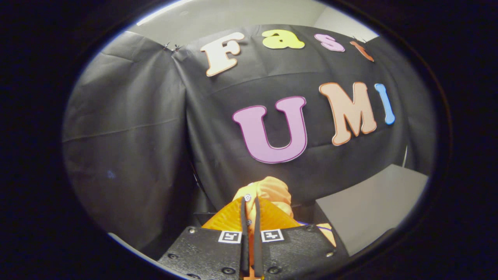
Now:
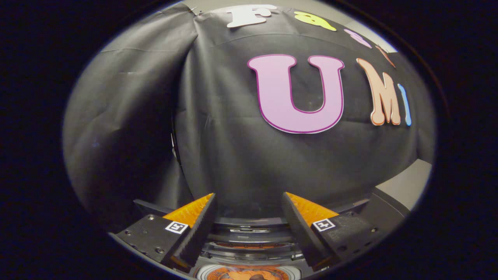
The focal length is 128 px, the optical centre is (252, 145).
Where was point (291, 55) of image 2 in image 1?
[262, 104]
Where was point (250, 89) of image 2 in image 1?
[239, 135]
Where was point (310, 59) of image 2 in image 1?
[277, 104]
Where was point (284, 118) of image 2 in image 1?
[265, 154]
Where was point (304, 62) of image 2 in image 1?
[272, 109]
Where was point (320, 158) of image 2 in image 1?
[295, 176]
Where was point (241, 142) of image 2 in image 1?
[241, 173]
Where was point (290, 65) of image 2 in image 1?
[262, 115]
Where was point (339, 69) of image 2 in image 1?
[301, 107]
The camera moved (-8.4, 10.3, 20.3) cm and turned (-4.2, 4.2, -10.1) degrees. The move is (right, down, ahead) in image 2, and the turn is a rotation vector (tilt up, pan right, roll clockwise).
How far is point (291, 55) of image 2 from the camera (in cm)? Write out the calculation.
In image 1: (262, 104)
Lens distortion: too large to triangulate
Depth by eye ≈ 29.2 cm
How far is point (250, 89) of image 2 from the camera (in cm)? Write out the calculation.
In image 1: (239, 135)
Lens distortion: too large to triangulate
Depth by eye ≈ 34.4 cm
